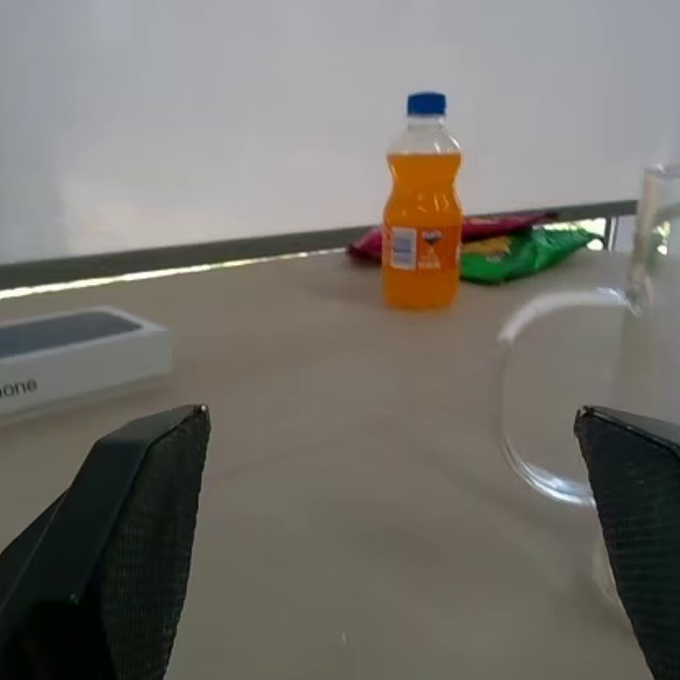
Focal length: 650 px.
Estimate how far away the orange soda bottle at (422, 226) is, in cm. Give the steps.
Real span ≈ 16.2 cm
Endpoints: (417, 309), (431, 93)
Span in the image = √((431 − 417)² + (309 − 93)²) = 216 px
Depth = focal length × real span ÷ span in the image = 650 × 16.2 ÷ 216 = 48.8 cm
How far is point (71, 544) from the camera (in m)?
0.063
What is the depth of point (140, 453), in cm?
7.6
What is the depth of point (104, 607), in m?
0.061
